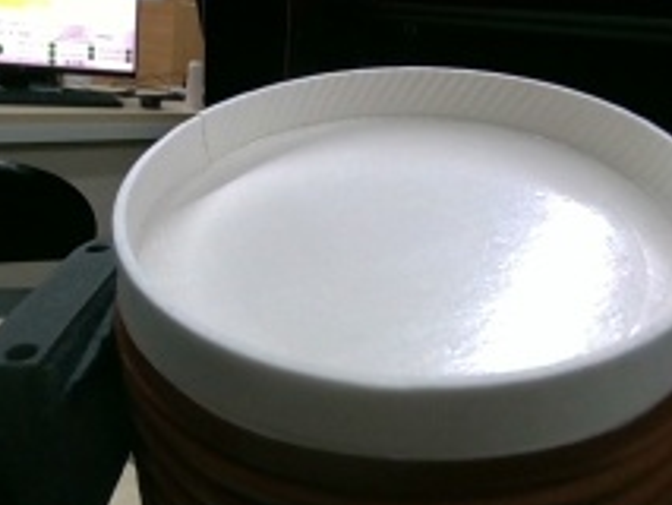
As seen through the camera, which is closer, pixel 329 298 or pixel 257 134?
pixel 329 298

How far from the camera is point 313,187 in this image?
0.300 ft

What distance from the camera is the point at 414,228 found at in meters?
0.08

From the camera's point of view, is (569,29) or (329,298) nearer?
(329,298)

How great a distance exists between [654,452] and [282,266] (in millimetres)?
42

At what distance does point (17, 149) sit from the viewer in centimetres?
153.0

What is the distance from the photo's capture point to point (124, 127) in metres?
1.68

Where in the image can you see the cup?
(424, 367)

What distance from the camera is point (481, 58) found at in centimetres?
125.7

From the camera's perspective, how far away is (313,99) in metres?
0.11

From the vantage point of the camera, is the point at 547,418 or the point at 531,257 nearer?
the point at 547,418

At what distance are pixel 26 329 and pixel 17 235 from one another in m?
1.02

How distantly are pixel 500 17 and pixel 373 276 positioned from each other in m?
1.25

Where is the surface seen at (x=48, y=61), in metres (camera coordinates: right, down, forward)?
(-0.761, -0.508, 1.794)

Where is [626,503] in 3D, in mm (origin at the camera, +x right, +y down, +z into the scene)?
(26, 23, 63)

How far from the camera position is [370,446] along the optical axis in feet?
0.19

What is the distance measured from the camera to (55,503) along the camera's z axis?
0.07m

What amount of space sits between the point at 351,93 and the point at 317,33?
1481 mm
